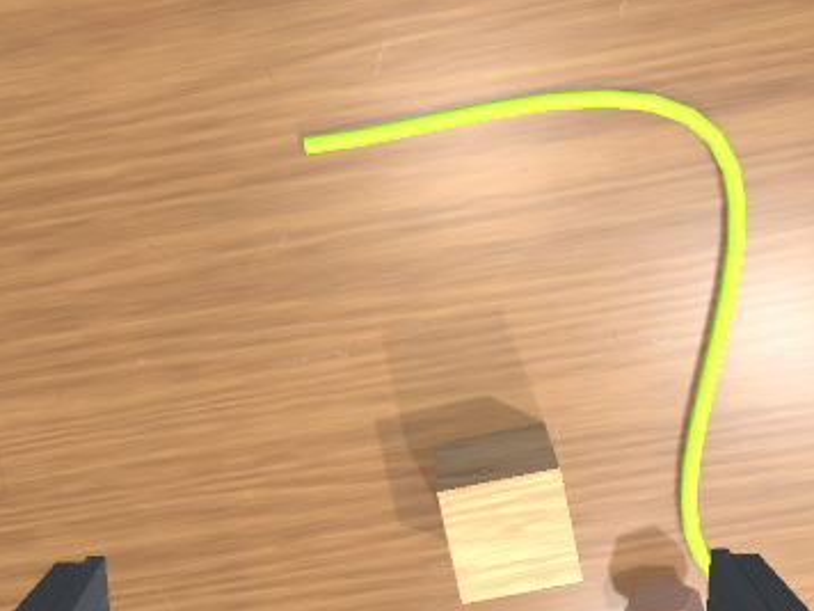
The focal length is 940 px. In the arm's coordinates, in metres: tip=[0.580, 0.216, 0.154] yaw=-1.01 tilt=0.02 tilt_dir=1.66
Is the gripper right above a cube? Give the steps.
Cube: at (506, 513)
Where the gripper would land: (418, 222)
Offset right in the image ~ 0.028 m
Offset up in the image ~ -0.091 m
Image right, in the arm's axes = (cos(yaw), sin(yaw)) = (cos(-1.01), sin(-1.01)) = (0.532, -0.847)
Image up, in the arm's axes = (-sin(yaw), cos(yaw)) = (0.847, 0.532)
Move = offset right * image right + offset up * image up = 0.028 * (0.532, -0.847) + (-0.091) * (0.847, 0.532) = (-0.062, -0.072) m
New position = tip + move = (0.580, 0.216) + (-0.062, -0.072) = (0.518, 0.144) m
Length of the move = sqrt((-0.062)**2 + (-0.072)**2) = 0.095 m
Lined up (within 0.02 m)? 0.095 >= 0.02, so no
